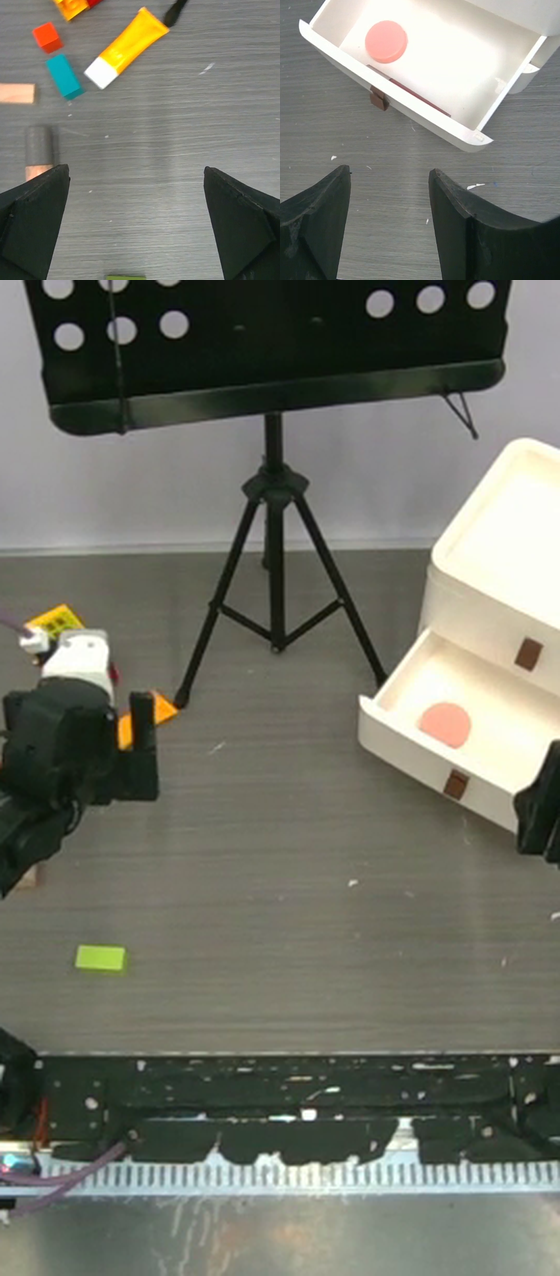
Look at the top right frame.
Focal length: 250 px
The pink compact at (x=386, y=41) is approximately 5.7cm in width.
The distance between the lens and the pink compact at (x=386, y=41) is 33.9cm.
